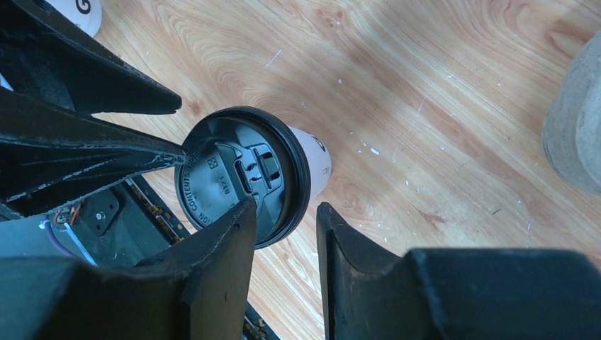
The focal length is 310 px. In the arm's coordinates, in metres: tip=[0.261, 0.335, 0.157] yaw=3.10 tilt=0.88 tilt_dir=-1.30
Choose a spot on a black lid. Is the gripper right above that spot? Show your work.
Black lid: pixel (246, 162)
Going straight down, the gripper lands at: (301, 198)
Gap right in the picture ≈ -0.030 m
Gap up in the picture ≈ 0.020 m
Picture right, in the arm's axes = (cos(yaw), sin(yaw)) = (cos(3.10), sin(3.10)) = (-0.999, 0.042)
Picture up, in the arm's axes = (-sin(yaw), cos(yaw)) = (-0.042, -0.999)
Move = gap right × picture right + gap up × picture up = -0.030 × (-0.999, 0.042) + 0.020 × (-0.042, -0.999) = (0.029, -0.021) m
Target = tip + move = (0.261, 0.335) + (0.029, -0.021) = (0.290, 0.314) m
Distance to move = √(0.029² + (-0.021)²) = 0.036 m
Lined up (within 0.02 m)? 0.036 ≥ 0.02, so no
